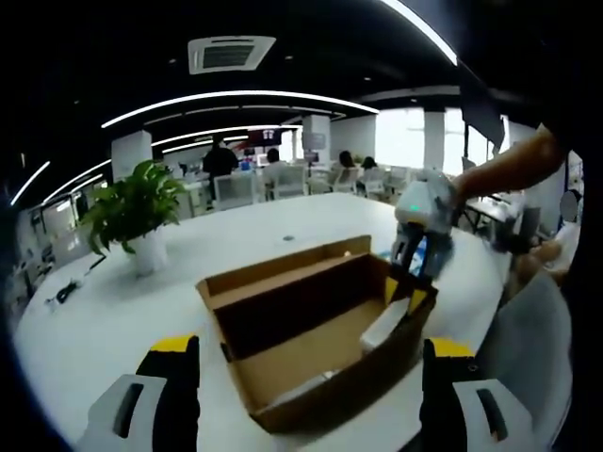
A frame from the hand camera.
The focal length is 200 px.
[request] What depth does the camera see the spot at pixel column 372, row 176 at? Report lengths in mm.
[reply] 3323mm, roughly.
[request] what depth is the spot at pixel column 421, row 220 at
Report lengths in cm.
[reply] The camera is 20.9cm from the spot at pixel column 421, row 220.
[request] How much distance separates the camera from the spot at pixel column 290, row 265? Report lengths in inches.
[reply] Approximately 18.0in.
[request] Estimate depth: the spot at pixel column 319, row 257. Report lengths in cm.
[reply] Roughly 49.5cm.
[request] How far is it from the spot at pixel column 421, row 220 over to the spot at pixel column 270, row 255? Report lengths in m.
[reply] Best guess: 0.435m.
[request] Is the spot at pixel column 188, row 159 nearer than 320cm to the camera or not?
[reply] No.
